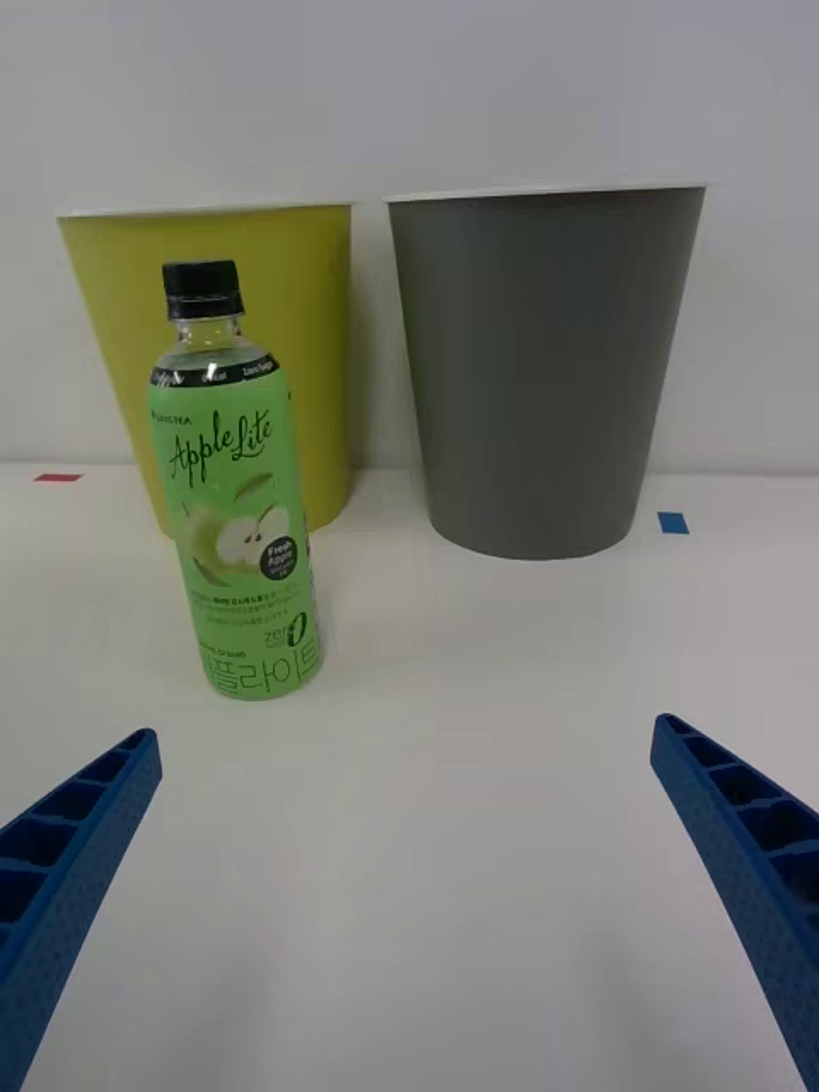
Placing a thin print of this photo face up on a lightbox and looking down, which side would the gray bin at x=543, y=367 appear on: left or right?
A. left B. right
B
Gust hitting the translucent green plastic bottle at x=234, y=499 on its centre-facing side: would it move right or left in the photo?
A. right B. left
B
